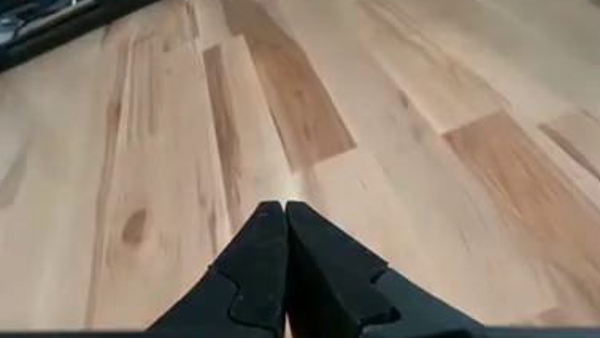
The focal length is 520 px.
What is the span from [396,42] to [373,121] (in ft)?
0.310

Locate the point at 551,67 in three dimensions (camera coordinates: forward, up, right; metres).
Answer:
(0.318, 0.061, 0.148)

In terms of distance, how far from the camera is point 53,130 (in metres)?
0.479

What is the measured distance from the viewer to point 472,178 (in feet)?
0.901

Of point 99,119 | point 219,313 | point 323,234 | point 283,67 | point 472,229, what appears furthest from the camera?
point 99,119

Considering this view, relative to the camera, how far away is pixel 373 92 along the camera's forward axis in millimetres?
356

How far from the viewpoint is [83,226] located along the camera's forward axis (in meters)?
0.349

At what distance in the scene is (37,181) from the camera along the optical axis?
16.36 inches

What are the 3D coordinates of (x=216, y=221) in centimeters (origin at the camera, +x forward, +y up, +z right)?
(31.1, -3.2, -5.1)

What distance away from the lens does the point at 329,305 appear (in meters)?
0.071

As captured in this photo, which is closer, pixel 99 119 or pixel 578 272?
pixel 578 272

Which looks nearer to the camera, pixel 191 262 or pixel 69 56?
pixel 191 262

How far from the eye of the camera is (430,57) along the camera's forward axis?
0.365 meters

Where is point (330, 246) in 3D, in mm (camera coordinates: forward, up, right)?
(83, -12, 5)

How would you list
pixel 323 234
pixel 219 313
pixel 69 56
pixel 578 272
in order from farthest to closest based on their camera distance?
pixel 69 56
pixel 578 272
pixel 323 234
pixel 219 313

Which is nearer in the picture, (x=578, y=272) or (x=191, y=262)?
(x=578, y=272)

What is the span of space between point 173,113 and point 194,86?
3.8 centimetres

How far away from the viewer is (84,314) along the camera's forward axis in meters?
0.287

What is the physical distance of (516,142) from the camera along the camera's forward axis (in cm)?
28.3

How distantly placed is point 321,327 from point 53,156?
0.429 metres

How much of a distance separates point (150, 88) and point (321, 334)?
1.447 feet

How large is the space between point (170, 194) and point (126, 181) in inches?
1.97

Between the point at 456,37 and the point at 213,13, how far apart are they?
0.296m
